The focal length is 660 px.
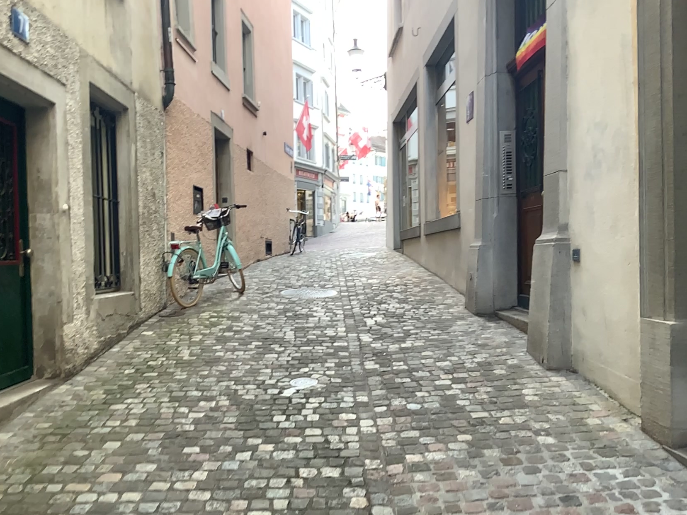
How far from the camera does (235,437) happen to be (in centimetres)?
344

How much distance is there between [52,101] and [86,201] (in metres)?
0.81

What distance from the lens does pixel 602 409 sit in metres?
3.66

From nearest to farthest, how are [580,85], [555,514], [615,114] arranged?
[555,514] → [615,114] → [580,85]

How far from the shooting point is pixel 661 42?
10.5 feet

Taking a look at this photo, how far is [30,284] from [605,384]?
3756 millimetres

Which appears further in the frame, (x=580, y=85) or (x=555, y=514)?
(x=580, y=85)

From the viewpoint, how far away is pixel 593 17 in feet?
13.5

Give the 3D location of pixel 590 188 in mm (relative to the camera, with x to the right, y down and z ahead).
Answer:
(1524, -425, 4141)

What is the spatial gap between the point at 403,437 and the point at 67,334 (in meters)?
2.55

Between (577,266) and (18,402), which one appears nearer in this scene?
(18,402)

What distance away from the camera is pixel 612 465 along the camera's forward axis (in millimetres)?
2962

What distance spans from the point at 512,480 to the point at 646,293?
1.17m

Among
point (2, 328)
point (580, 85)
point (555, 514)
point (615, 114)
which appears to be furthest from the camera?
point (580, 85)

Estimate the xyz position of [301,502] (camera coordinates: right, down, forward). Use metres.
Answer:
(-0.18, 1.02, 2.72)

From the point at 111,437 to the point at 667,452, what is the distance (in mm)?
2734

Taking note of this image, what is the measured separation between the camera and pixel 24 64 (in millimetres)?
3925

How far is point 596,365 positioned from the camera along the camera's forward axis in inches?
160

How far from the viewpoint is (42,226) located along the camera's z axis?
448 cm

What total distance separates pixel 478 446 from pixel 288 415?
1.11 meters

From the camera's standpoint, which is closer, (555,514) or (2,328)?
(555,514)

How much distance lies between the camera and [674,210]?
315 cm

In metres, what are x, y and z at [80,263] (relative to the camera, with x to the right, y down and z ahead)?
(-1.92, 0.04, 4.78)
